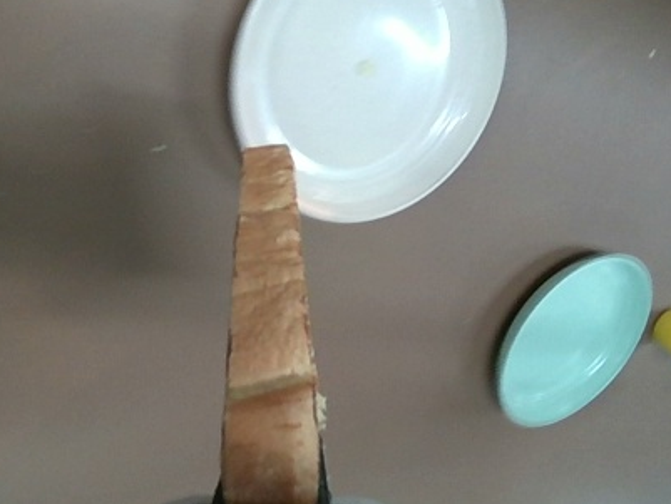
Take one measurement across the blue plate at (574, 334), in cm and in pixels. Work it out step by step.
Real span ≈ 20.5 cm
Edge pixels: (502, 408), (643, 267)
Span in the image = √((643 - 502)² + (408 - 267)²) = 199 px
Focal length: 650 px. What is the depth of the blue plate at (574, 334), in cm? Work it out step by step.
Depth = focal length × real span / span in the image = 650 × 20.5 / 199 = 67.0 cm
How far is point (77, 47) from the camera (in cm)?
34.7
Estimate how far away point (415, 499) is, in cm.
68.1
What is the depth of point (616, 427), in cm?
83.0
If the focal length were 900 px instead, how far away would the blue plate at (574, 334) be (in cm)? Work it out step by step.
Depth = focal length × real span / span in the image = 900 × 20.5 / 199 = 92.7 cm
